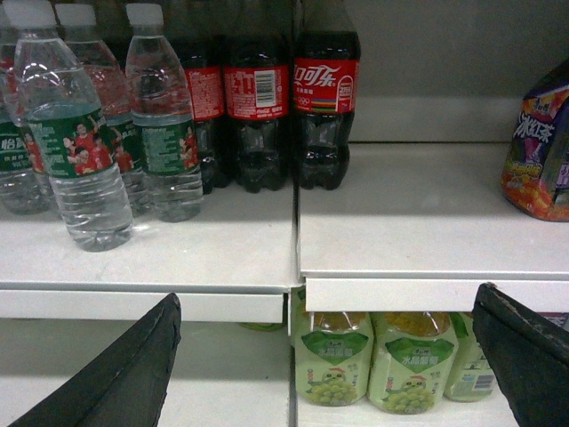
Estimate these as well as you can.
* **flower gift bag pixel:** no flower gift bag in view
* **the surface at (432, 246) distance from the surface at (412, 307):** 0.072 meters
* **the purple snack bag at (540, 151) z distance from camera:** 0.376 meters
